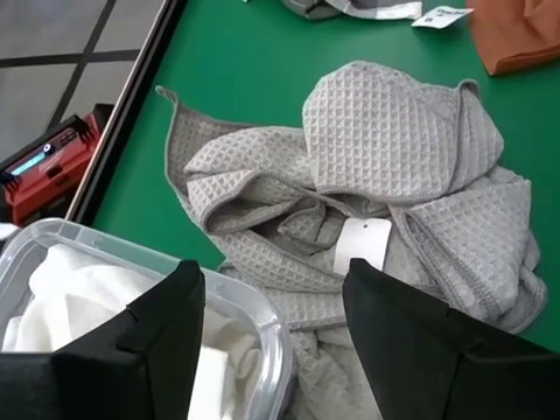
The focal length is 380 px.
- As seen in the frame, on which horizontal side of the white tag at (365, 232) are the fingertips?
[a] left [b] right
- a
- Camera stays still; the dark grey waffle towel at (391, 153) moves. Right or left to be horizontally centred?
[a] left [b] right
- a
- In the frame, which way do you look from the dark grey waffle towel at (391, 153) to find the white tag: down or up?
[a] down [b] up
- a
